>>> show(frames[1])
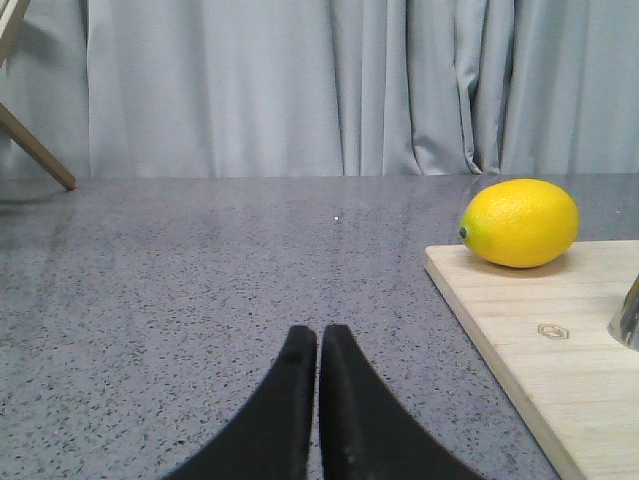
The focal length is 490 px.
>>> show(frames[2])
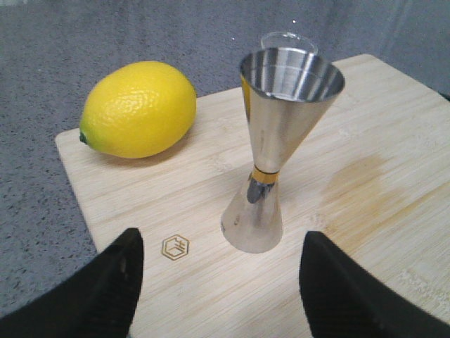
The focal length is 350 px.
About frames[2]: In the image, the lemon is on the left.
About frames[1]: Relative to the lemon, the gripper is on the left.
